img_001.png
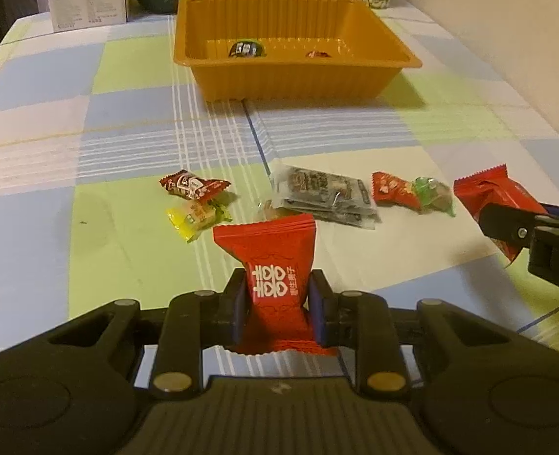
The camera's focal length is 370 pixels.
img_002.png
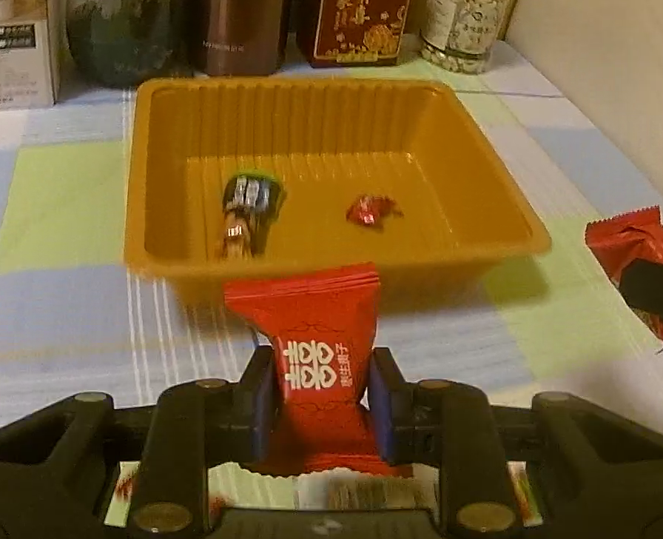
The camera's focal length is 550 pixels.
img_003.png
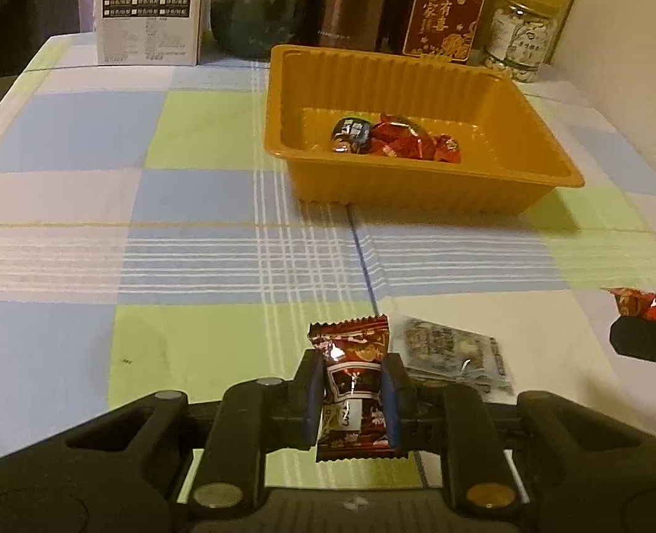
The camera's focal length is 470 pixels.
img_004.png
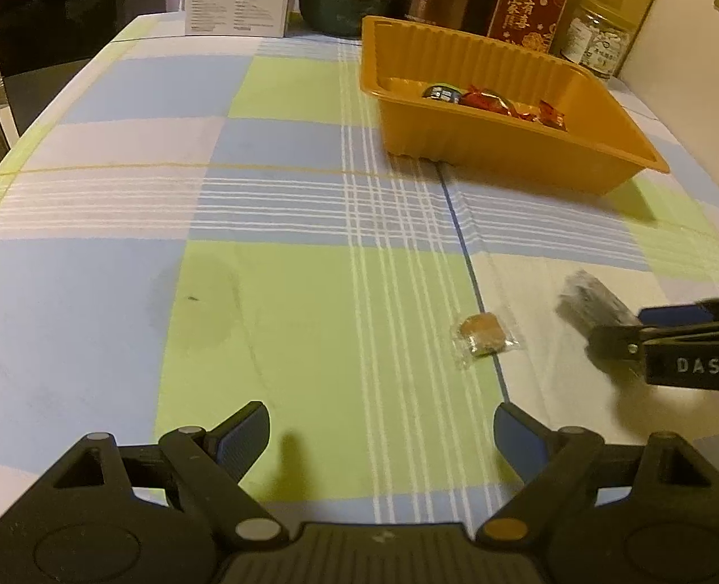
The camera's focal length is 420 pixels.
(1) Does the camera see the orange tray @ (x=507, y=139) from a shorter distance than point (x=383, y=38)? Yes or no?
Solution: yes
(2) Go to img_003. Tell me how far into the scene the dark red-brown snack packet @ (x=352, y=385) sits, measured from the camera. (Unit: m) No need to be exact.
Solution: Maybe 0.15 meters.
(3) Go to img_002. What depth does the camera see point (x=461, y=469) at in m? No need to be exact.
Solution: Maybe 0.07 meters.
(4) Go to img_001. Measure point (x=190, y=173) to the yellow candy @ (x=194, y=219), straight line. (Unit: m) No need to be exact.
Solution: The distance is about 0.05 meters.
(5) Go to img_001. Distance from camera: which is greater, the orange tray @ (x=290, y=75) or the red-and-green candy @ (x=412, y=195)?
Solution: The orange tray is deeper.
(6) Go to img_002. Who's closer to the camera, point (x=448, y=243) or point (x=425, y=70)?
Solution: Point (x=448, y=243), I think.
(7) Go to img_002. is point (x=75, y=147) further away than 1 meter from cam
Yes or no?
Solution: no
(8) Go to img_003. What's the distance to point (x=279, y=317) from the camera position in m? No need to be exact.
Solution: Looks like 0.30 meters.
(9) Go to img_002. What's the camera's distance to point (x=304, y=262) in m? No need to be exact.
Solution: Depth: 0.31 meters.
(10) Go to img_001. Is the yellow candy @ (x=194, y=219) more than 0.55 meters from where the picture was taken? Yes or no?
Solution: no
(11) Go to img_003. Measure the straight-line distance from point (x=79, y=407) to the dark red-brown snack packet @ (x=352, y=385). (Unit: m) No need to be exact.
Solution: Somewhere around 0.18 meters.
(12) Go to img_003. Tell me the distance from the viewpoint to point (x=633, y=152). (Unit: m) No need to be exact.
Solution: Around 0.55 meters.
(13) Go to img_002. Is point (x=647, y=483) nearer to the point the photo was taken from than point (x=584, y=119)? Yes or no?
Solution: yes
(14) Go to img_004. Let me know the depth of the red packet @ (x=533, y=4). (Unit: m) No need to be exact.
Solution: Looks like 0.46 meters.
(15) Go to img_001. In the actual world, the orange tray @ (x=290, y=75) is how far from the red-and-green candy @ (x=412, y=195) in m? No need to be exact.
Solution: My estimate is 0.17 meters.
